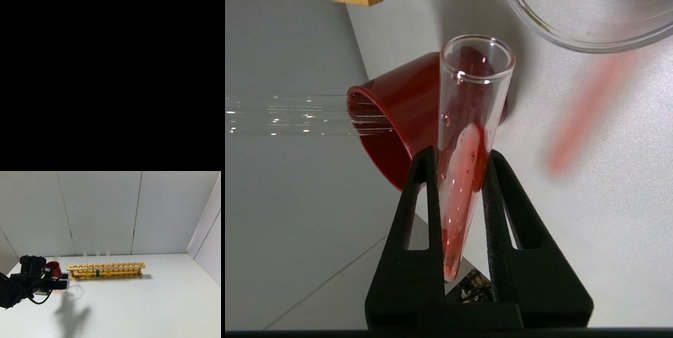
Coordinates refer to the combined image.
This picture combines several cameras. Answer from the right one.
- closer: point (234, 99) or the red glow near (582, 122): The red glow near (582, 122)
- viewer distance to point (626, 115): 6.4 inches
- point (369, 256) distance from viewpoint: 21.9 inches
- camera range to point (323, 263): 19.3 inches
